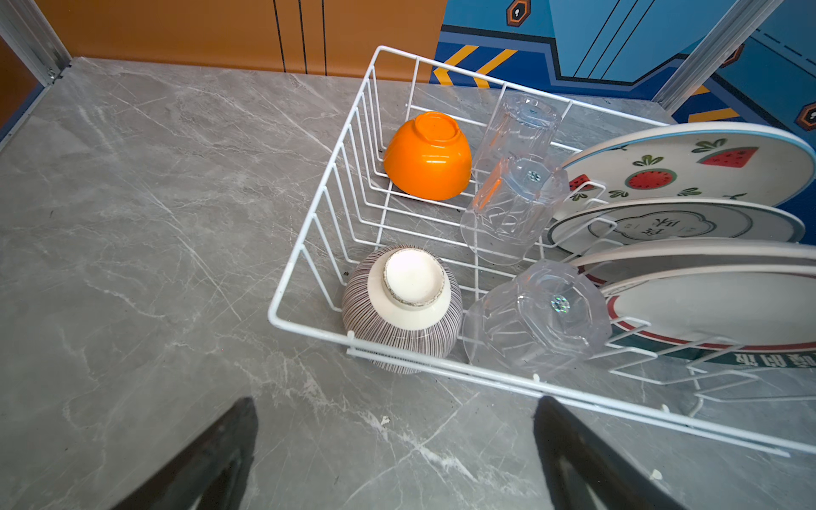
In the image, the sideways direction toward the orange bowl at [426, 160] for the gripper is right.
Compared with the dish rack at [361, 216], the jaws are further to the right in the image.
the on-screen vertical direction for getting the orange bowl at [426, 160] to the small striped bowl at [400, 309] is down
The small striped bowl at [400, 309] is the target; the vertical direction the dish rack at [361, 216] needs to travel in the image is down.
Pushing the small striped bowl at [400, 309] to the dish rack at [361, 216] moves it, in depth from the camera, farther
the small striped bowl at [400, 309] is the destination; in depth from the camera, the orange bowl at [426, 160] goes closer
